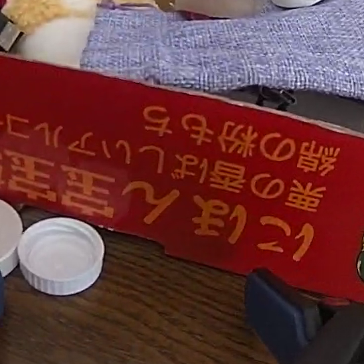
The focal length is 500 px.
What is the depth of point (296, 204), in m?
0.149
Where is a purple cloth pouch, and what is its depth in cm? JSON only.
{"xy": [260, 57], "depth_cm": 15.7}
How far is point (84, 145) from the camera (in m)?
0.162
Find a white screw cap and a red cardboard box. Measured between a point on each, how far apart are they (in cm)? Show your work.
White screw cap: pixel (61, 254), depth ≈ 17.0 cm
Red cardboard box: pixel (127, 157), depth ≈ 15.9 cm
Gap in the image plane ≈ 4.1 cm
Depth gap = 17.0 − 15.9 = 1.1 cm
Straight-line distance = √(gap in the image plane² + depth gap²) = √(4.1² + 1.1²) = 4.2 cm
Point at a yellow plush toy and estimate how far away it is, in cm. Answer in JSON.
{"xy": [59, 4], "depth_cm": 23.9}
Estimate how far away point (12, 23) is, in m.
0.236
